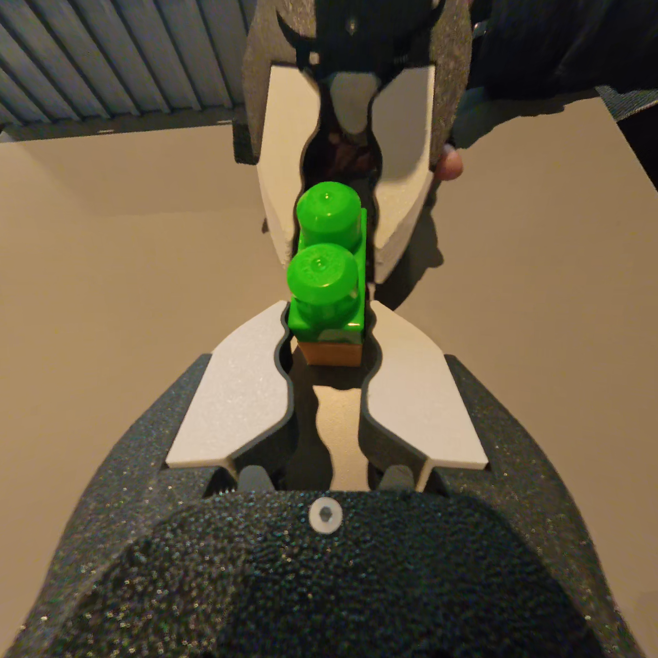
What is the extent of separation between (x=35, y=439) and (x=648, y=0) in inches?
18.66

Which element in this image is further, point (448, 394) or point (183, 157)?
point (183, 157)

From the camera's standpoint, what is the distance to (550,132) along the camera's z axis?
229 millimetres

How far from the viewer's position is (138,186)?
240mm

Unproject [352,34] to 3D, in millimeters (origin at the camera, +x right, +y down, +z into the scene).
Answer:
(10, -125, 117)

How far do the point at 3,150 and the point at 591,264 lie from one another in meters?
0.522

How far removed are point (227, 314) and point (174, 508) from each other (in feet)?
0.469

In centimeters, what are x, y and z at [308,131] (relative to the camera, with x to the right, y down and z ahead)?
(-1.0, -9.4, 13.1)

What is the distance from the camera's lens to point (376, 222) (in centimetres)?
13.4

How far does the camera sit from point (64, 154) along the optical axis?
26.6cm

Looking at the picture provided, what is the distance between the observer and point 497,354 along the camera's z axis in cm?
16.0

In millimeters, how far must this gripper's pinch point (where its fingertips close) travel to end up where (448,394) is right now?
79

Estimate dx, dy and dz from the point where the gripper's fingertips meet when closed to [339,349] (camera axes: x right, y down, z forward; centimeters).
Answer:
(0.5, 2.1, -1.0)

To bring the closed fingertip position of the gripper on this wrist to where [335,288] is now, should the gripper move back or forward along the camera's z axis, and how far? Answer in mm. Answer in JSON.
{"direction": "back", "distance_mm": 46}

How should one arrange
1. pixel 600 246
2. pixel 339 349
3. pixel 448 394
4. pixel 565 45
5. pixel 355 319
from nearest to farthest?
1. pixel 448 394
2. pixel 355 319
3. pixel 339 349
4. pixel 600 246
5. pixel 565 45

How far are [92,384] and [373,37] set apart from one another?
0.234 metres

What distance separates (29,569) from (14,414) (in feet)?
0.278

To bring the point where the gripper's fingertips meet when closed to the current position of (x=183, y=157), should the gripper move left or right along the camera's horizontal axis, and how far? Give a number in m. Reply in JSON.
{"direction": "left", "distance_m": 0.133}

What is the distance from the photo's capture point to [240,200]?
0.225 m

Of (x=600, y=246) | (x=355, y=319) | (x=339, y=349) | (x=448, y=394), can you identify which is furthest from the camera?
(x=600, y=246)

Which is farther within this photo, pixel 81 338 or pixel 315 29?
pixel 81 338

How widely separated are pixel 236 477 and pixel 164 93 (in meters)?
0.358

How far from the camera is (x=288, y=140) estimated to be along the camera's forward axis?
13.3cm

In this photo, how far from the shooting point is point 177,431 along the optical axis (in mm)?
67

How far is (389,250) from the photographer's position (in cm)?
13.7

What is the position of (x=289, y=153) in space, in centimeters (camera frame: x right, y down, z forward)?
(-1.9, -8.5, 13.4)

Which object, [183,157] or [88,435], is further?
[183,157]
